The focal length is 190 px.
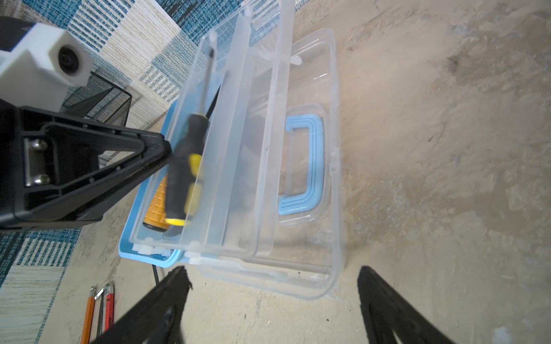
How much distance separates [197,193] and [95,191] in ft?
0.204

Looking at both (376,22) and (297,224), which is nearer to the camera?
(297,224)

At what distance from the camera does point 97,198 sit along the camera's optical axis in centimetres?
14.1

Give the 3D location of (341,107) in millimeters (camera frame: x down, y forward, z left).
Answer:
(-75, 250, -88)

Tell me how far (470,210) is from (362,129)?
11.4cm

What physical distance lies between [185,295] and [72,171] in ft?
0.396

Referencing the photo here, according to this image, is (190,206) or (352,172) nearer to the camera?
(190,206)

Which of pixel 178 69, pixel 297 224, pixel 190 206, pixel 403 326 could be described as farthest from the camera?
pixel 178 69

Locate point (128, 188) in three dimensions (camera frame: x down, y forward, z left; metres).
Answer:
(0.013, 0.148, 0.109)

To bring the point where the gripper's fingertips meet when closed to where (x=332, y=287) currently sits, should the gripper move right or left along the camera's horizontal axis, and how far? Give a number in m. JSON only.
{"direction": "right", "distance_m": 0.056}

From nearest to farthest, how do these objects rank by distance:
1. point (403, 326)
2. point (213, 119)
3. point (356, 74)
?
point (403, 326)
point (213, 119)
point (356, 74)

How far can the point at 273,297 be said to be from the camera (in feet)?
0.685

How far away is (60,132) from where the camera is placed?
0.128 meters

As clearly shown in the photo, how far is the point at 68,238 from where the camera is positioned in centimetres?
65.0

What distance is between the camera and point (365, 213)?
0.189 m

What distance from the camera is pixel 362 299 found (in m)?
0.091

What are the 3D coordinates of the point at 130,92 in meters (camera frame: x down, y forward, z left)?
(-0.212, 0.569, 0.416)

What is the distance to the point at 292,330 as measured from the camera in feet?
0.612

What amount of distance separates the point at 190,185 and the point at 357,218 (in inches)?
6.13

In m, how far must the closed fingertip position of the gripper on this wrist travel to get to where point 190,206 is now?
0.079

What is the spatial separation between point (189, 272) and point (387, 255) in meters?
0.264

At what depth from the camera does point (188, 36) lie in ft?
1.519

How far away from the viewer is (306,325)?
18.2 centimetres

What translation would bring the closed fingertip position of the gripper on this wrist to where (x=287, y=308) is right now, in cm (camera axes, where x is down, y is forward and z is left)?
(8.1, 10.3, -1.7)

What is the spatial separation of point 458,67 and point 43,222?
1.157 ft

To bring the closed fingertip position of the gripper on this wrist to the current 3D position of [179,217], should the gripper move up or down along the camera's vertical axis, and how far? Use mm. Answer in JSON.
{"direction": "up", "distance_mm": 18}

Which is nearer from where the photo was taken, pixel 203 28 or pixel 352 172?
pixel 352 172
